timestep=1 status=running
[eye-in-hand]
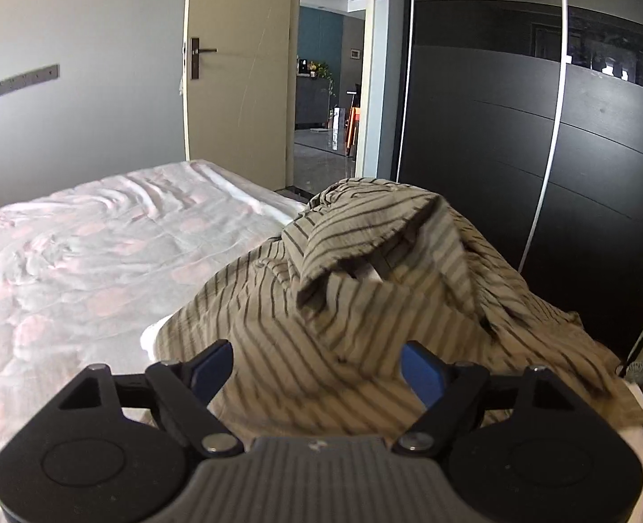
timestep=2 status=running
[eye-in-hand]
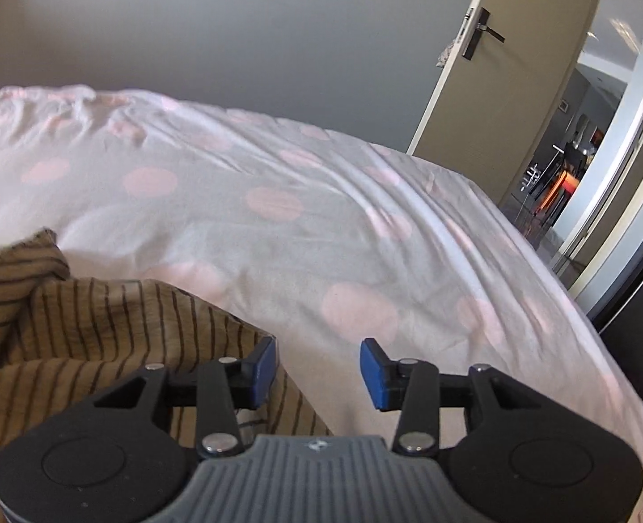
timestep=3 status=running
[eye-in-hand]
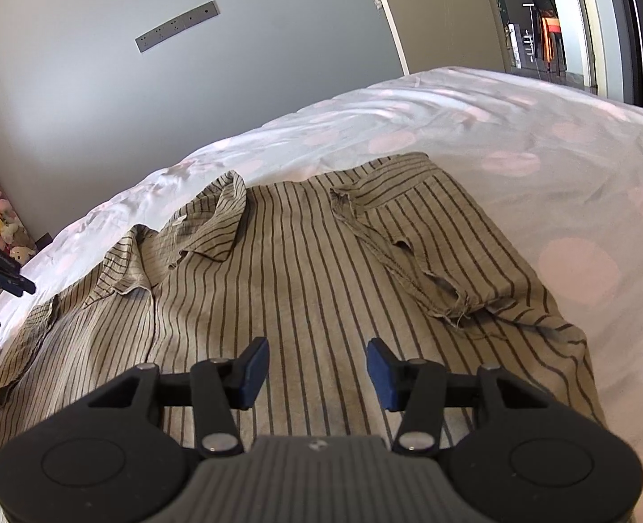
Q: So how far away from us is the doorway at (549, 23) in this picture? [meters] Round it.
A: 1.9
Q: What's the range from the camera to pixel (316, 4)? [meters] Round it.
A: 1.3
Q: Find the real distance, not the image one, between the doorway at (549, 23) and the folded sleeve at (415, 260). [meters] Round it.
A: 3.3
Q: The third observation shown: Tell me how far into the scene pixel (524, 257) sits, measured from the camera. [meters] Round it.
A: 0.2
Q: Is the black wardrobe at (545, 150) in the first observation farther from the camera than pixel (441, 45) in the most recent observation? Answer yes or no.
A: No.
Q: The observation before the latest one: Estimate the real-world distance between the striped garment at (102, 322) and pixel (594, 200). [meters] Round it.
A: 2.9
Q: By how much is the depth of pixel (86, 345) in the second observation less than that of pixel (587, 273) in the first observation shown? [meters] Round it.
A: 0.9
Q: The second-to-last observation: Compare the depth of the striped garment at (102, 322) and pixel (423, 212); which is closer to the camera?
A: striped garment at (102, 322)
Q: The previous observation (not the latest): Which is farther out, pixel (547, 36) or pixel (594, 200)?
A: pixel (594, 200)
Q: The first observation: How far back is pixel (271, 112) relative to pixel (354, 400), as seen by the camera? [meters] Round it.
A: 1.9
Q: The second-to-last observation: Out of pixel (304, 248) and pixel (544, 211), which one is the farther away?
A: pixel (544, 211)
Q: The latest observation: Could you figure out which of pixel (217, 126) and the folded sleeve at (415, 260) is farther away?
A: pixel (217, 126)
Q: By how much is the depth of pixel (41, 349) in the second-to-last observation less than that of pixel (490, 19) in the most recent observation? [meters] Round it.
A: 1.2
